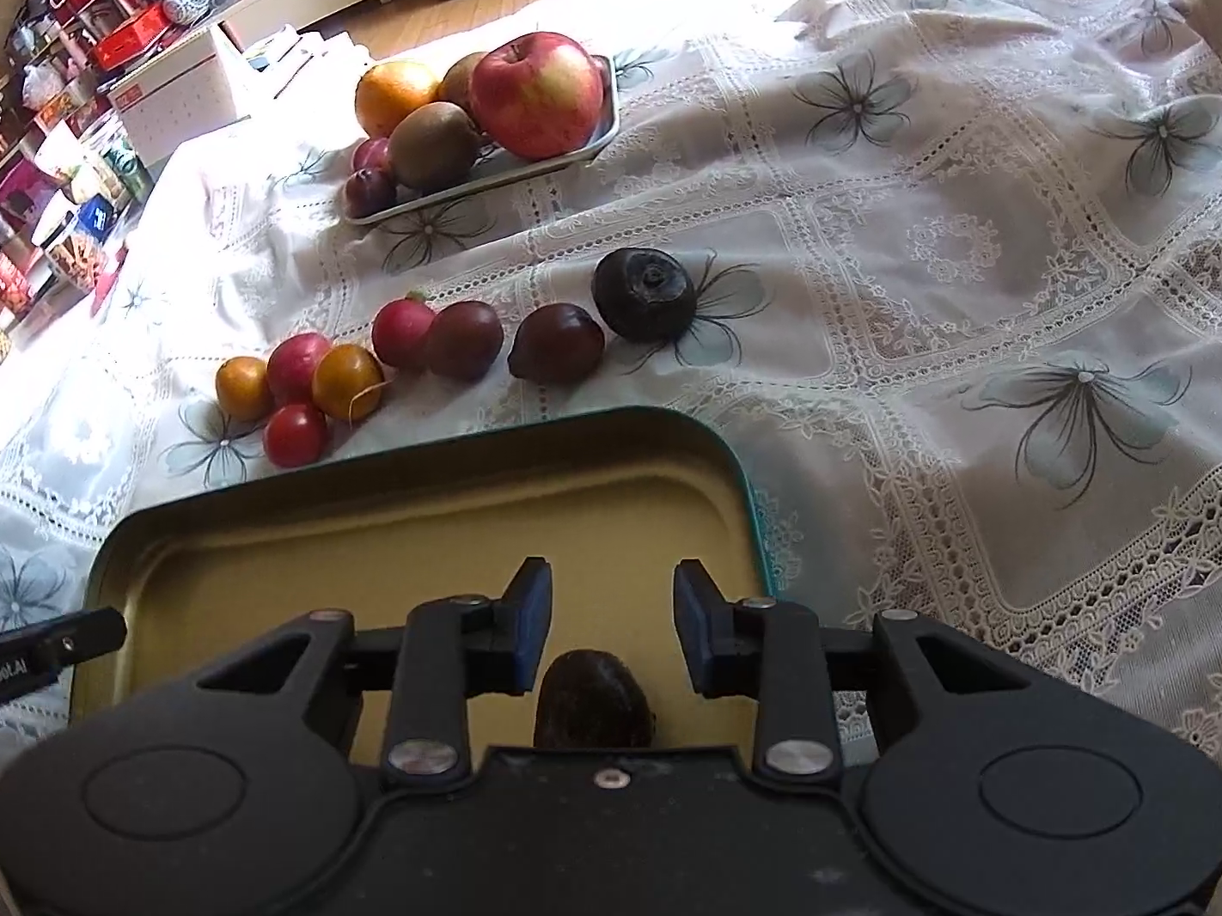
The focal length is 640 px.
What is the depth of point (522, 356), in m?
0.279
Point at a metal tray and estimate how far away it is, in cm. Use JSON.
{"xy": [620, 495], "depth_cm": 23.3}
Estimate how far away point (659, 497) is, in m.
0.228
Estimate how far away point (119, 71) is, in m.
2.178
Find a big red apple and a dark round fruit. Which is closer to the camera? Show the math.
Big red apple: at (534, 91), depth ≈ 31.2 cm
Dark round fruit: at (644, 289), depth ≈ 26.9 cm
Compare the depths: 26.9 < 31.2
Answer: dark round fruit
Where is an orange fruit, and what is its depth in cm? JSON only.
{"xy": [395, 88], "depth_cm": 39.4}
